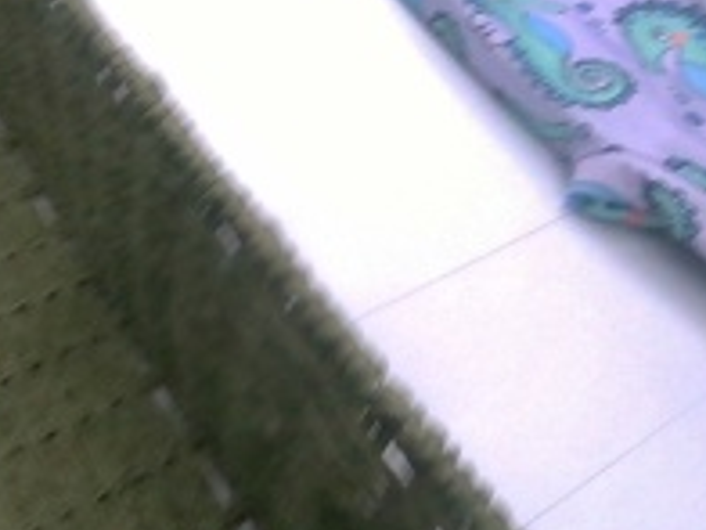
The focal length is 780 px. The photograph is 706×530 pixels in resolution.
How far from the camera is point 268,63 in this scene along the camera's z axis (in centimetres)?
36.8

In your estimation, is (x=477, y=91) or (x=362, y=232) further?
(x=477, y=91)

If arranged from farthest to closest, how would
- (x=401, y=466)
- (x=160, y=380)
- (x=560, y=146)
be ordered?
(x=560, y=146), (x=160, y=380), (x=401, y=466)

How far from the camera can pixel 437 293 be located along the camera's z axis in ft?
0.985

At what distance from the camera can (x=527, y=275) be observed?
314 mm

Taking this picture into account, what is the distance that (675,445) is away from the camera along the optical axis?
0.907ft

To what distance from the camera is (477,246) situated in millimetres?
319

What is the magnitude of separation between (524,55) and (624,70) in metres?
0.046

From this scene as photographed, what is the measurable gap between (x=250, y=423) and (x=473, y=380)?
0.110 metres

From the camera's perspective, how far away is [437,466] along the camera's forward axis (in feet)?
0.406

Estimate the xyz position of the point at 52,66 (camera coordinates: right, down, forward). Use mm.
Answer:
(-83, -54, 216)

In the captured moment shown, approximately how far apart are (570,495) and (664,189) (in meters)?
0.129

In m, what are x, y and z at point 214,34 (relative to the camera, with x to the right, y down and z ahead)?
(-0.066, -0.108, 0.374)

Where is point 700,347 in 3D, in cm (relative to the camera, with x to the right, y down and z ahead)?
(13.4, 3.3, 30.6)

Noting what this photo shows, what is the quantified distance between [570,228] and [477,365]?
0.283ft

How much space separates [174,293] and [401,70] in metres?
0.217

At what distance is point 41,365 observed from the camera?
9.83 inches

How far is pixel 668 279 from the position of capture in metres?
0.326

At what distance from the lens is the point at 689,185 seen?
31.4 centimetres

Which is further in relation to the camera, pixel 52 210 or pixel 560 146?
pixel 560 146

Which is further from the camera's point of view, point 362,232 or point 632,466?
point 362,232

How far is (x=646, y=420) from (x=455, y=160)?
0.443ft

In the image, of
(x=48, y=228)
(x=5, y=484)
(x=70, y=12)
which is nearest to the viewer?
(x=70, y=12)
